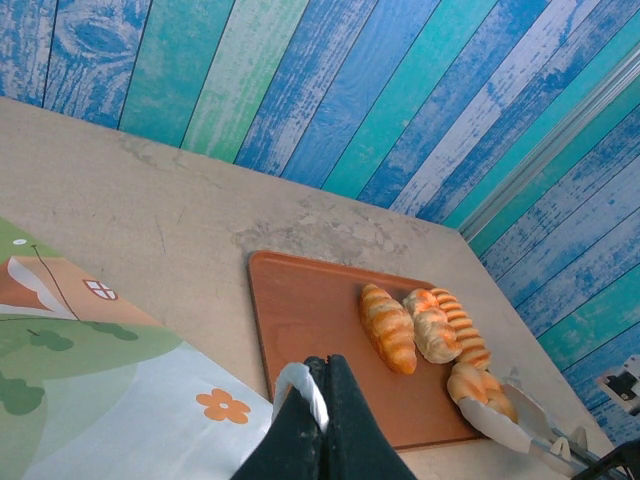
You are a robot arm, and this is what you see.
The z-distance from the camera to the surface at (x=325, y=39) is 596 mm.
Of the striped loaf @ (x=387, y=327) and the ridged roll @ (x=464, y=325), the shallower in depth is the striped loaf.
Looking through the camera, the croissant @ (x=432, y=325) is about 553 mm away.
